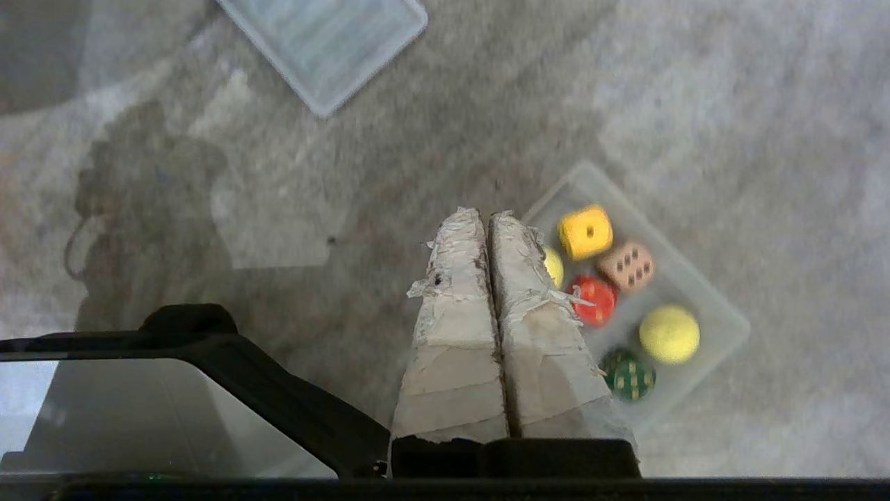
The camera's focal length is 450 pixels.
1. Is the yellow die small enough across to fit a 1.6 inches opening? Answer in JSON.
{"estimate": false}
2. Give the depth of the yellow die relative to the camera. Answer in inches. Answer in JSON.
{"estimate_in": 19.8}
